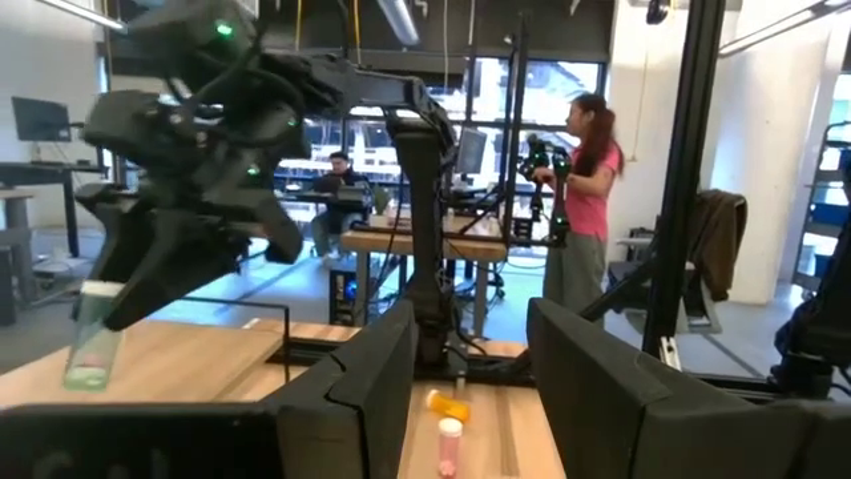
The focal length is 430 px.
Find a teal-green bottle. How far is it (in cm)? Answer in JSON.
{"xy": [92, 353], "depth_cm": 25.0}
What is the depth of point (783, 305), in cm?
400.4
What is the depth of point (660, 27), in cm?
402.2
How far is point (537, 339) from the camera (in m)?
0.097
